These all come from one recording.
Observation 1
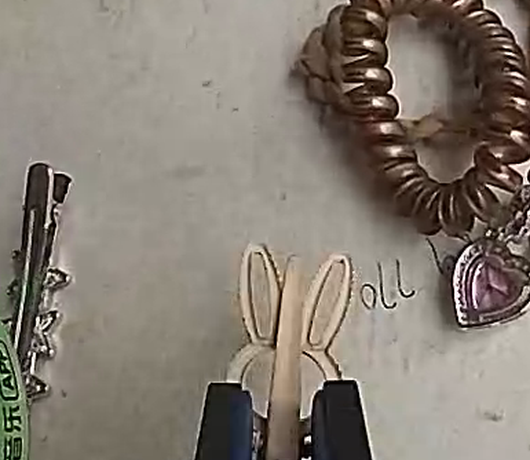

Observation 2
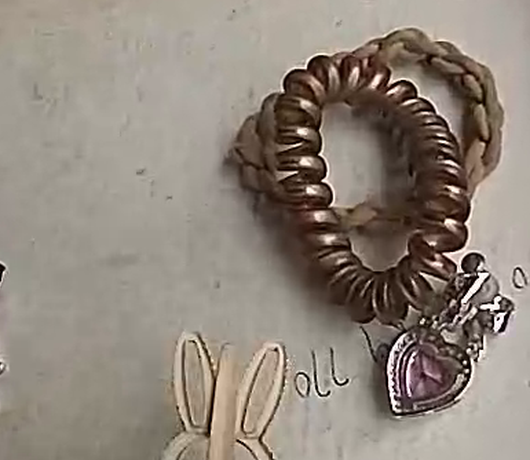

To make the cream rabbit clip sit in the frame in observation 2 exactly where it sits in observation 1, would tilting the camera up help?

No.

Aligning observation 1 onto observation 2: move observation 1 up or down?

Down.

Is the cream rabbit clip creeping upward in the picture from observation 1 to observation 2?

No.

